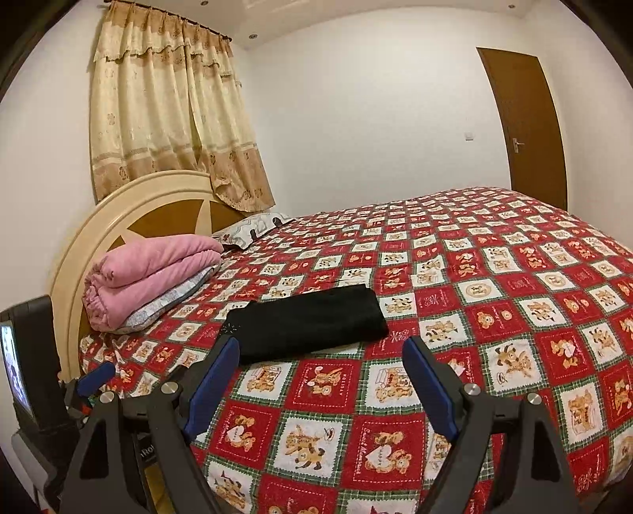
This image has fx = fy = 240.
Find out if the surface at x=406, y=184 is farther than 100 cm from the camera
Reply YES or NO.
YES
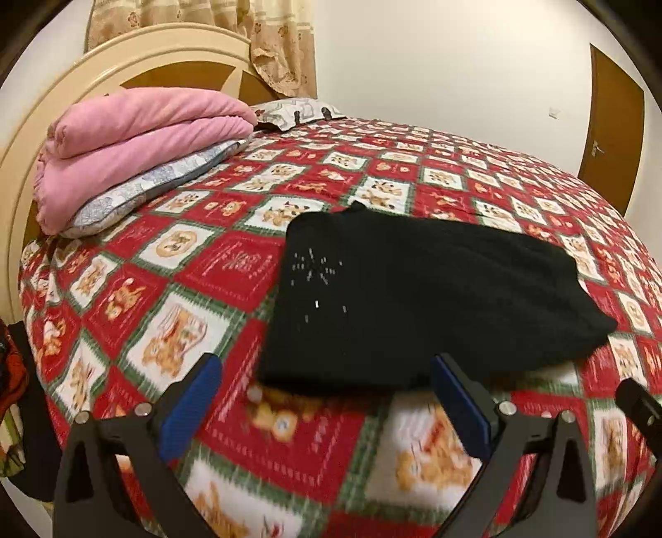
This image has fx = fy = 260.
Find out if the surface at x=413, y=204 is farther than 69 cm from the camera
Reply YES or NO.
NO
